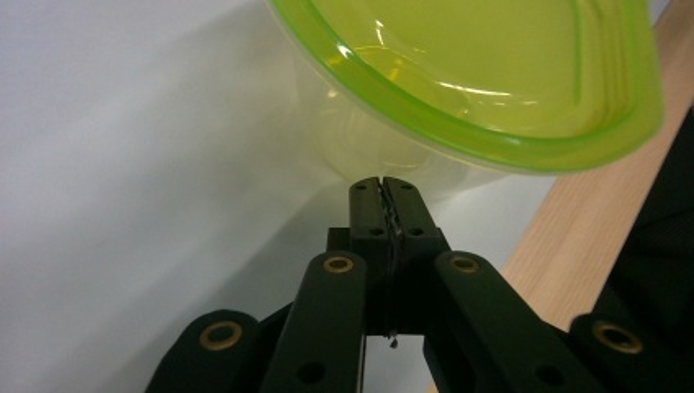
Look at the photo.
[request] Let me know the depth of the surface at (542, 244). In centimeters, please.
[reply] 16.2 centimetres
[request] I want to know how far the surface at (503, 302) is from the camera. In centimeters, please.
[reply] 6.2 centimetres
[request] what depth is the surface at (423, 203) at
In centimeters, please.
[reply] 9.4 centimetres
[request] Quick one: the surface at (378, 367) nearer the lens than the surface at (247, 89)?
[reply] yes
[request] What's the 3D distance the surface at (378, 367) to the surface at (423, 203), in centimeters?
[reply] 4.7 centimetres
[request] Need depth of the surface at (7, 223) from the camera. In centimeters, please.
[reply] 9.9 centimetres
